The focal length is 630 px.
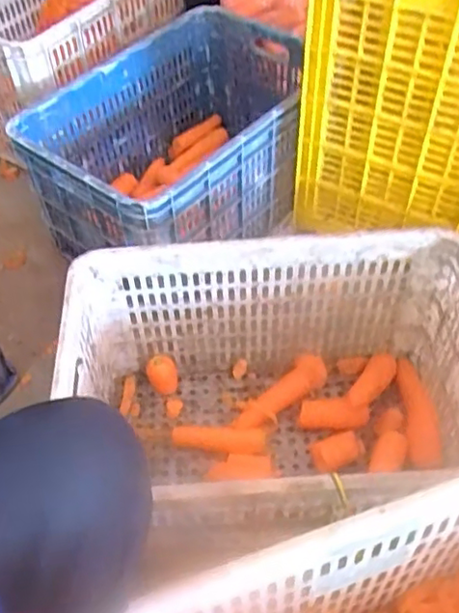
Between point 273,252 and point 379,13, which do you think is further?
point 379,13

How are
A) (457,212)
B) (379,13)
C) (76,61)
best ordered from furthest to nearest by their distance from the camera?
(76,61) > (457,212) > (379,13)

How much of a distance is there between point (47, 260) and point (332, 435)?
701 mm

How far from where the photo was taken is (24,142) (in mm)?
1055

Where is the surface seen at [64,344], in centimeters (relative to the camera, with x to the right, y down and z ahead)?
(-20.4, 4.6, 76.8)

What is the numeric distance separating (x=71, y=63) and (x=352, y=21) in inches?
23.35

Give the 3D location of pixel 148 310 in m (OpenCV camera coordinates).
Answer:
(-0.119, 0.006, 0.930)

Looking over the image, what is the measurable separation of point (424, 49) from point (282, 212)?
0.42 m

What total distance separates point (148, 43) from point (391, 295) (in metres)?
0.71

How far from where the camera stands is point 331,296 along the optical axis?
0.94 metres

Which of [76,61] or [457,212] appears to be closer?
[457,212]

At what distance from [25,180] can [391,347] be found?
0.86 m

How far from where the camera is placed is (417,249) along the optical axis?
2.856ft

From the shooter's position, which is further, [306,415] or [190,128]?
[190,128]

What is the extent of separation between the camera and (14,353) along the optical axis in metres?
1.17

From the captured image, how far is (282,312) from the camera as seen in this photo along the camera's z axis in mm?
956

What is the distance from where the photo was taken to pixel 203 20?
130.3 cm

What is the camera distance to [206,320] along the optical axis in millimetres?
956

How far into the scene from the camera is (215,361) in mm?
1027

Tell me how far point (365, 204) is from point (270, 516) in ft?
2.05

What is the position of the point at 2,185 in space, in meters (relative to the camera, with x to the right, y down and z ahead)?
(-0.512, -0.271, 1.410)

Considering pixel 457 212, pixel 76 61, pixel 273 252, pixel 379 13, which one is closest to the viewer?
pixel 273 252

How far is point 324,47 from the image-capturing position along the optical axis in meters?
0.94
